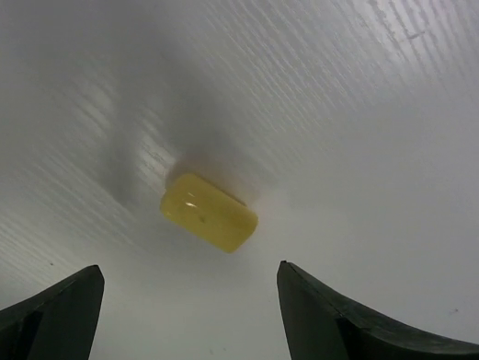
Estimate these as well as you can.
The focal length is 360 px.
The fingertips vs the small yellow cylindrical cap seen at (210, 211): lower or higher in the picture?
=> lower
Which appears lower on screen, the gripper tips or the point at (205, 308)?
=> the point at (205, 308)
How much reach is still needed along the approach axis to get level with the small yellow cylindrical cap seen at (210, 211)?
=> 2.2 cm
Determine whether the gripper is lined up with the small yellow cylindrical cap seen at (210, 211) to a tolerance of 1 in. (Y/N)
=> Y
